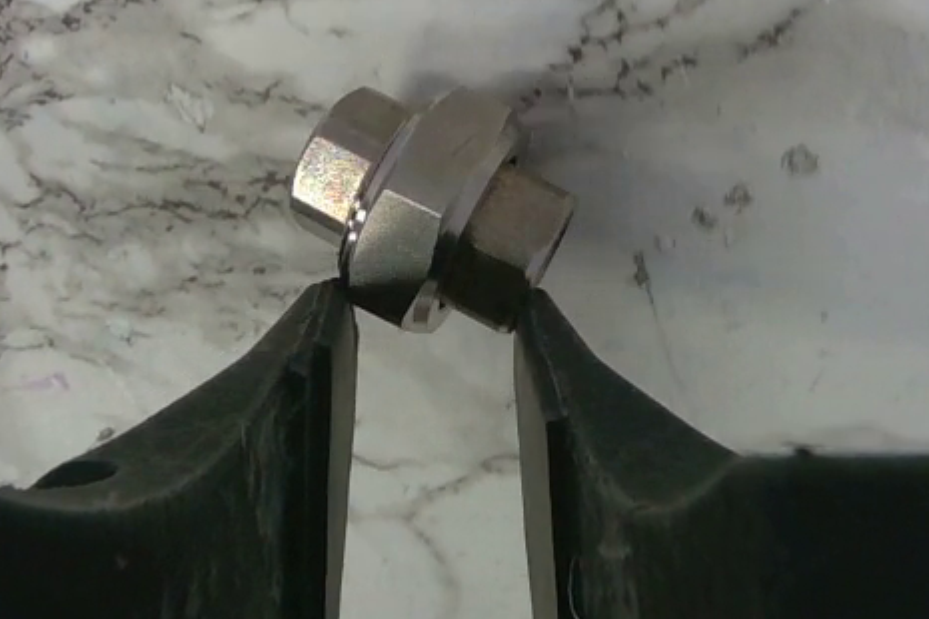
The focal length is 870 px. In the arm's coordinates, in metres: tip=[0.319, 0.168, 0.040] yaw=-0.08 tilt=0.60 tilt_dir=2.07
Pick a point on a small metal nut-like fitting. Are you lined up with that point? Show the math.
Small metal nut-like fitting: at (430, 204)
Spot straight below the gripper: (436, 307)
Gap right in the image ≈ 0.004 m
Gap up in the image ≈ 0.024 m
Image right, in the arm's axes = (cos(yaw), sin(yaw)) = (cos(-0.08), sin(-0.08)) = (0.997, -0.080)
Image up, in the arm's axes = (-sin(yaw), cos(yaw)) = (0.080, 0.997)
Move = gap right × image right + gap up × image up = 0.004 × (0.997, -0.080) + 0.024 × (0.080, 0.997) = (0.006, 0.024) m
Target = tip + move = (0.319, 0.168) + (0.006, 0.024) = (0.325, 0.192) m
Distance to move = √(0.006² + 0.024²) = 0.025 m
Lined up (within 0.02 m)? 0.025 ≥ 0.02, so no
